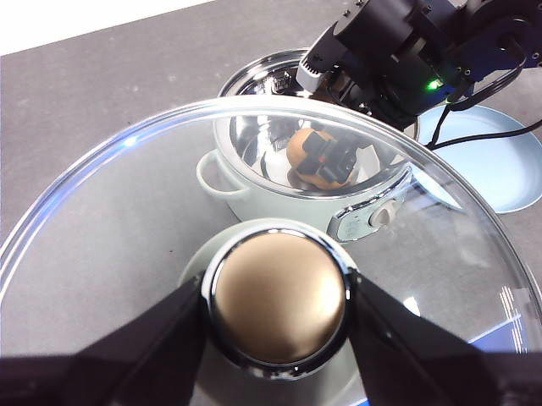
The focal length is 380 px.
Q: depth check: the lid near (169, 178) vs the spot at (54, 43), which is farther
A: The spot at (54, 43).
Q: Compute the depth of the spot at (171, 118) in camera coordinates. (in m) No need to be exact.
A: 0.19 meters.
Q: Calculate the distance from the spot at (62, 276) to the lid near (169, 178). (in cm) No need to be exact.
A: 18 centimeters.
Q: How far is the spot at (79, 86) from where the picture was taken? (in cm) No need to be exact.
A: 68 centimeters.
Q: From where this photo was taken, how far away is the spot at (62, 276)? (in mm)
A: 473 millimeters.
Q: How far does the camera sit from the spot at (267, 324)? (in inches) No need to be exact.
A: 4 inches.
